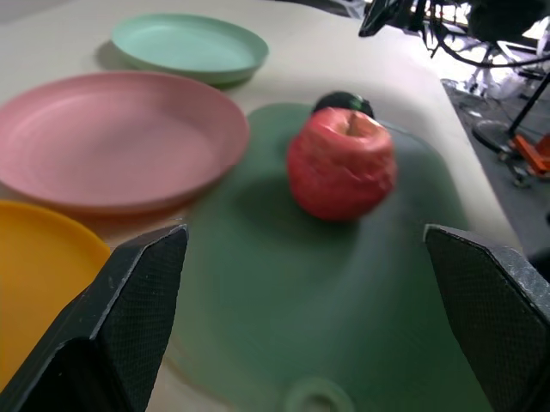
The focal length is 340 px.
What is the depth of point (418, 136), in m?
0.374
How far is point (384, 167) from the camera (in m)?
0.213
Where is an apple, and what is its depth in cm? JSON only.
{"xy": [340, 160], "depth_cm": 20.4}
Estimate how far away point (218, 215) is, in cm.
23.8
